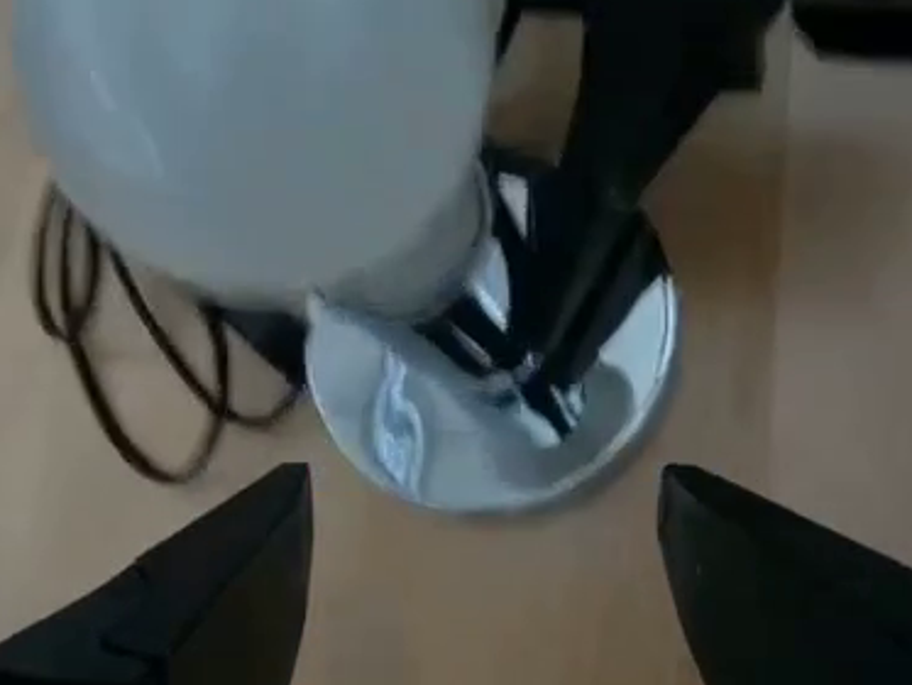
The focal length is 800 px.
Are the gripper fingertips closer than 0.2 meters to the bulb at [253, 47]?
Yes
